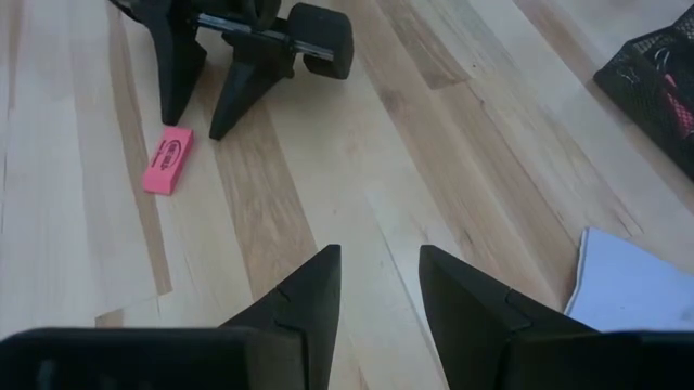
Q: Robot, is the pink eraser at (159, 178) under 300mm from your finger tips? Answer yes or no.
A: yes
